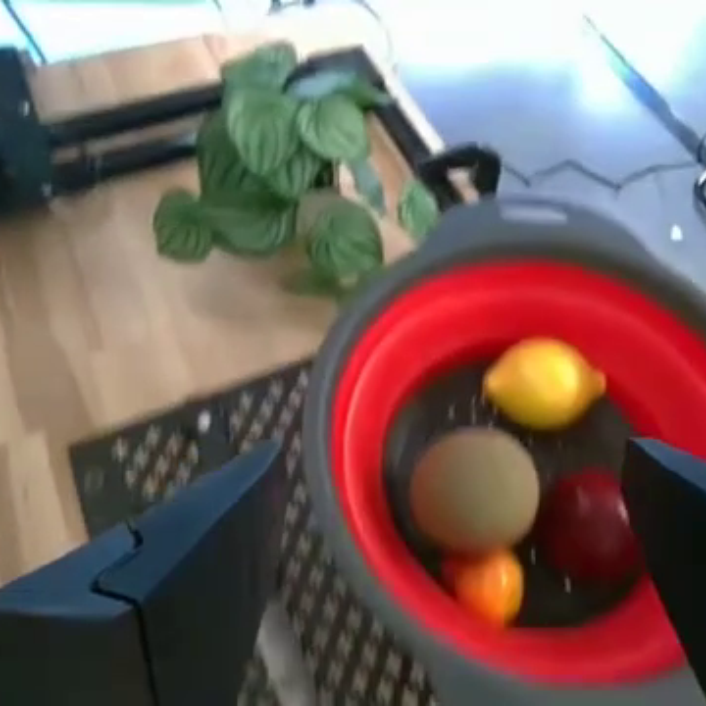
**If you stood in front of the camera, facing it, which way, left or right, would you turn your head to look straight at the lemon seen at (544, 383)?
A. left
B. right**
A

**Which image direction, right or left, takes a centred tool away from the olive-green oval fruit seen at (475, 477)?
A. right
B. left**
B

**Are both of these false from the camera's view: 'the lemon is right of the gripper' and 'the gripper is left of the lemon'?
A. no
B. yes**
A

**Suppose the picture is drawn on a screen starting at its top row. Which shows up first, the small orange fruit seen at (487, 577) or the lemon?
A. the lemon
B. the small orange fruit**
A

